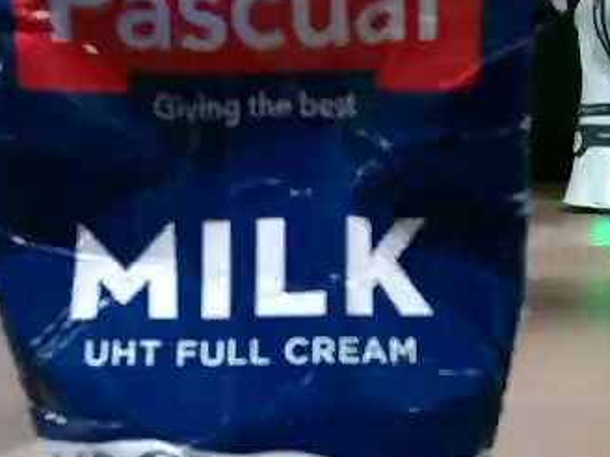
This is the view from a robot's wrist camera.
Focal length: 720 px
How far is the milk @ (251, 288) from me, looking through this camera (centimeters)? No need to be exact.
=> About 7 centimeters
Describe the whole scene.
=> A dark blue Pascual package with creased, shiny sides fills most of the view, with a red panel at the top and white lettering that reads "MILK UHT FULL CREAM". It is in front of a pale brownish surface. At the upper right, part of a white object with dark markings stands against a dark background, with a green glow below it.
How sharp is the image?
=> Somewhat blurry and low in detail.
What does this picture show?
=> It shows a close-up of a blue and red Pascual UHT full cream milk package, with part of a white object behind it on the right.
